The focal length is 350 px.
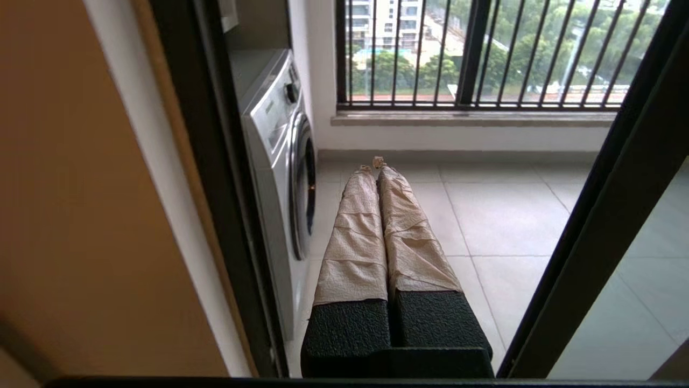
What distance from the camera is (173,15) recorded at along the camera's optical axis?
311 mm

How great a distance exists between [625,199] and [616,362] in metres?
1.140

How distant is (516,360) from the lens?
2.369 feet

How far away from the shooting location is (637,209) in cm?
46.8

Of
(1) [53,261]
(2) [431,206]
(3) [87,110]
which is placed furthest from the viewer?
(2) [431,206]

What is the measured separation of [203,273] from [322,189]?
1690 mm

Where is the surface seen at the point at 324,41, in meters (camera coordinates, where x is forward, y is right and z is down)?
(1.942, -0.123, -0.883)

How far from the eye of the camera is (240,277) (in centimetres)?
53.6

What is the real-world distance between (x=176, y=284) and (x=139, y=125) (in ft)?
0.650

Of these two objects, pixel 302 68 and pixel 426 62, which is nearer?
pixel 302 68

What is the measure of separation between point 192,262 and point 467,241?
5.196ft

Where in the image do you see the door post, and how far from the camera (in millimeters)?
(607,215), 480 millimeters

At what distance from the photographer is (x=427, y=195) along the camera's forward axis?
6.884 feet

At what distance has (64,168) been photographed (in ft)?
1.025

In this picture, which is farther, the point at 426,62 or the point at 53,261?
the point at 426,62

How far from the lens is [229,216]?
46.2 cm

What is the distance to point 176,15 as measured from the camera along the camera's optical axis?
1.021ft

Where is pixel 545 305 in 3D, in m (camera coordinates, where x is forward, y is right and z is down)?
(0.613, 0.350, 0.185)
